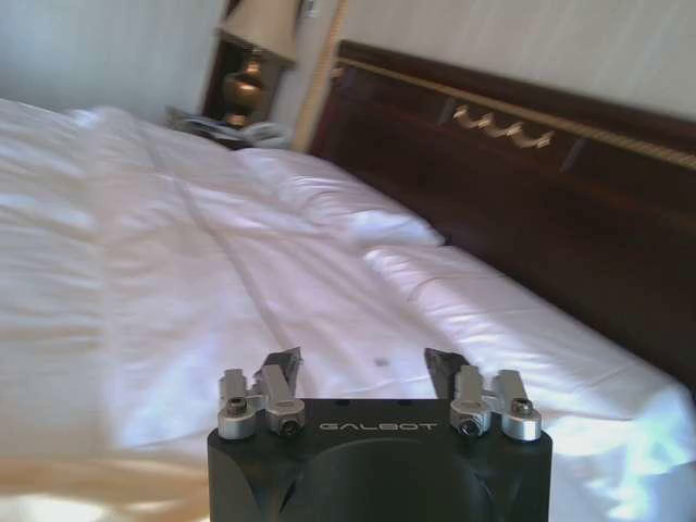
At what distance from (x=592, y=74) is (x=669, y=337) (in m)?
0.754

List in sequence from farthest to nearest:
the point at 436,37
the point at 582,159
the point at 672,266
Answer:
1. the point at 436,37
2. the point at 582,159
3. the point at 672,266

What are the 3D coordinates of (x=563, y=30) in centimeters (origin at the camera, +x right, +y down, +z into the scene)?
(67.0, -71.2, 128.3)

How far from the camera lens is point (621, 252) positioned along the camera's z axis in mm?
1072

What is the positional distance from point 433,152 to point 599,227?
641mm

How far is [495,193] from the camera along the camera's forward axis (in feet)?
4.460

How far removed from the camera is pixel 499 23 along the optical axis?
1.448 meters

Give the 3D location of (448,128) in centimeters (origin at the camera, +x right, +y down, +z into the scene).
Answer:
(37.4, -48.3, 151.1)

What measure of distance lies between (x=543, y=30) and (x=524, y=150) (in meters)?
0.397

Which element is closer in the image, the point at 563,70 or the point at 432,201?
the point at 563,70

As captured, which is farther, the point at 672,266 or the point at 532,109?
the point at 532,109

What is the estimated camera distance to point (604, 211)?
1115 millimetres

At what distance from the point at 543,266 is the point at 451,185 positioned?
17.02 inches

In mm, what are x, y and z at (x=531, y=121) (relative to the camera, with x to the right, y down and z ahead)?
(571, -437, 1288)

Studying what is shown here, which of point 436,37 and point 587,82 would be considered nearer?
point 587,82

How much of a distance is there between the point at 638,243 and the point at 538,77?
0.621 meters

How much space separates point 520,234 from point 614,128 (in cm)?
36.5

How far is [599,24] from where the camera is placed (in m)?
1.203

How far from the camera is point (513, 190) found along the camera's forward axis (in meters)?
1.309

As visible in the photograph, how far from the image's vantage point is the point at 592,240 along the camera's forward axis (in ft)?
3.705

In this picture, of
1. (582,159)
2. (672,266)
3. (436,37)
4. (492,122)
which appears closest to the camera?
(672,266)

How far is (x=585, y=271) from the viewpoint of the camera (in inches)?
44.73

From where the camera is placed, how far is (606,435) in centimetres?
70.4
